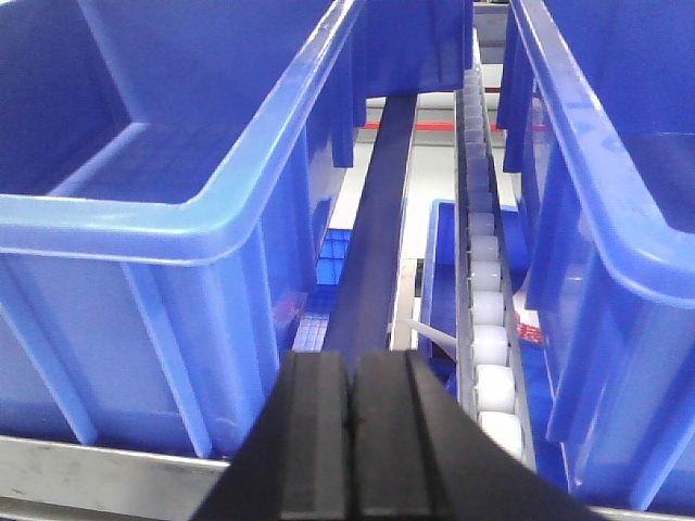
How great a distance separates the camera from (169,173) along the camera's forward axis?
1.918 feet

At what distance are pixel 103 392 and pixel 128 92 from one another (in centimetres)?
49.5

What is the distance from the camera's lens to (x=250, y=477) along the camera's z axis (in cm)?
7.7

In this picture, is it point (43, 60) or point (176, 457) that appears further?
point (43, 60)

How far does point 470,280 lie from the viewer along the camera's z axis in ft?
1.432

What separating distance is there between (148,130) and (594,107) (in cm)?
55.8

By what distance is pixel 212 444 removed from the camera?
0.943ft

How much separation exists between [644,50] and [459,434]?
0.583 metres

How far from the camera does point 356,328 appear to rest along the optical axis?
0.359 metres

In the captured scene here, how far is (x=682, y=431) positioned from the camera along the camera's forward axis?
221 mm

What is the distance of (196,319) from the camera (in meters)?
0.230

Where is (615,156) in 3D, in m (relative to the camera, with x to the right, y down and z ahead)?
(0.105, -0.033, 0.212)

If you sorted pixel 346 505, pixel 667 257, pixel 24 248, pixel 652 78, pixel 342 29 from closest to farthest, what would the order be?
pixel 346 505
pixel 667 257
pixel 24 248
pixel 342 29
pixel 652 78

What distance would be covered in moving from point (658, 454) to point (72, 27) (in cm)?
66.3

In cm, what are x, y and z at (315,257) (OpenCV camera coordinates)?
(-2.2, 1.2, 39.6)

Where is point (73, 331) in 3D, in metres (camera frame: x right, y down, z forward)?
(-0.124, 0.041, 0.249)

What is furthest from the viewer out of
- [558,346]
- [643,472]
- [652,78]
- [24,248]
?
[652,78]

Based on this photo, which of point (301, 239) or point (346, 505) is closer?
point (346, 505)

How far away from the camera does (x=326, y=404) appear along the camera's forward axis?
93mm

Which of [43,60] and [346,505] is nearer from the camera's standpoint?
[346,505]

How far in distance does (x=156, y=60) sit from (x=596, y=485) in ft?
1.988

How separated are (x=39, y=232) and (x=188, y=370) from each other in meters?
0.094

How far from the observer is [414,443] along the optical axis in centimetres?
8.5
